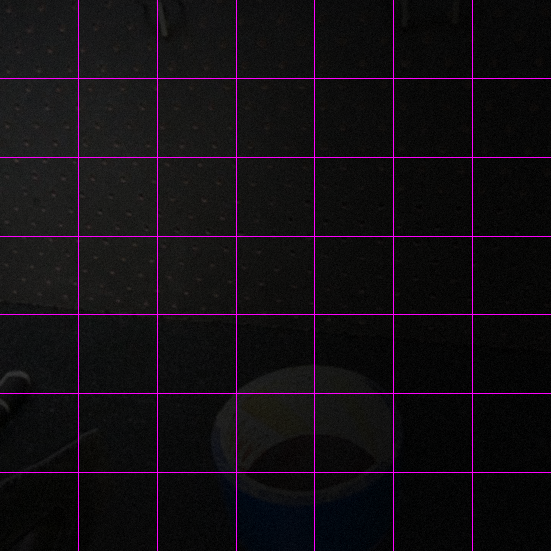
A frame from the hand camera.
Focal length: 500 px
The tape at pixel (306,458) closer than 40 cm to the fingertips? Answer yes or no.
Yes.
